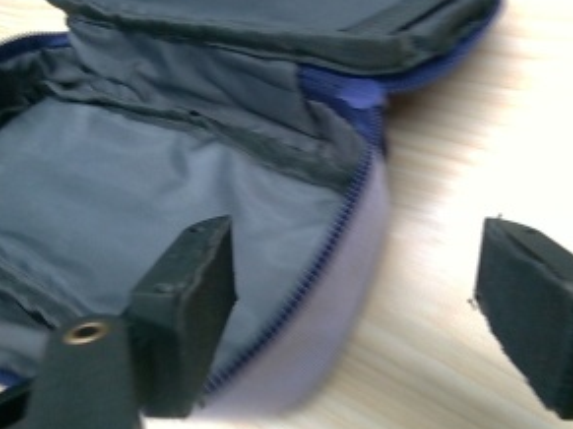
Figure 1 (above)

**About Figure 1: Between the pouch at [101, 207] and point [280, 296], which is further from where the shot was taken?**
pouch at [101, 207]

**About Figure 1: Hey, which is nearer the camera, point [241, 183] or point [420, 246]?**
point [420, 246]

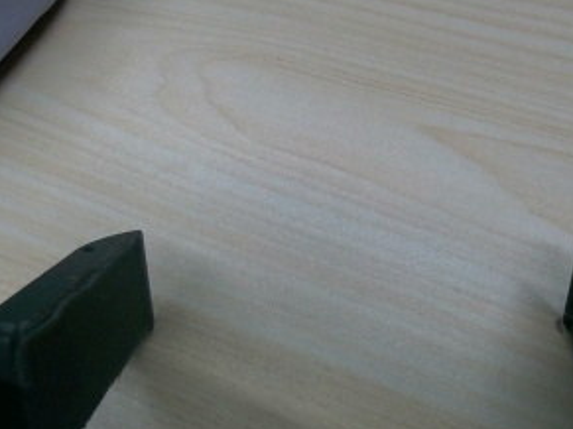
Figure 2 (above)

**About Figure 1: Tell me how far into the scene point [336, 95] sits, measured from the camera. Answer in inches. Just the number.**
5.2

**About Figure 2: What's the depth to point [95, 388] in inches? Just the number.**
2.7

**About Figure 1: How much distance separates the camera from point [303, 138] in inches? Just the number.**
6.3

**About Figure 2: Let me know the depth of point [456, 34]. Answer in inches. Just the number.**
5.4

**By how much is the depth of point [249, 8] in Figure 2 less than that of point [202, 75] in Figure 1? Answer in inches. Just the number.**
1.1

